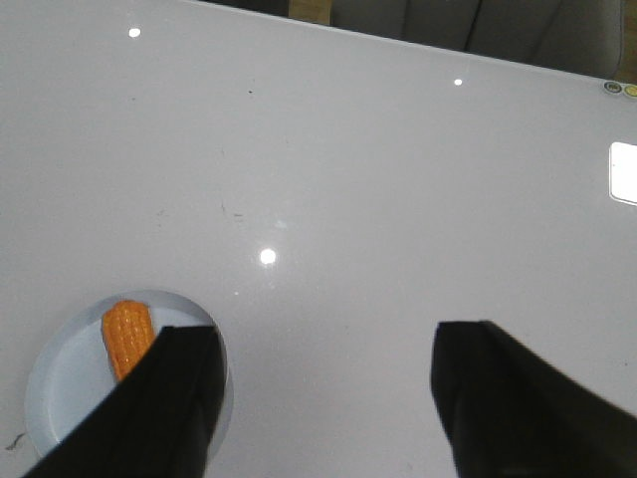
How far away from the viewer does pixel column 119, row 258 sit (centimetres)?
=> Its depth is about 54.8 centimetres.
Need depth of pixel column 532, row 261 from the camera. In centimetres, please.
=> Somewhere near 56.0 centimetres.
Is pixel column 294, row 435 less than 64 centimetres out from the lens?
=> yes
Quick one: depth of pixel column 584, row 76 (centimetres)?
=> I'd estimate 73.8 centimetres.
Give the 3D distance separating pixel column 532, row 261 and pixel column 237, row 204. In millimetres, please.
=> Around 349 millimetres, point to point.
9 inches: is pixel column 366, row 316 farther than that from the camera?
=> yes
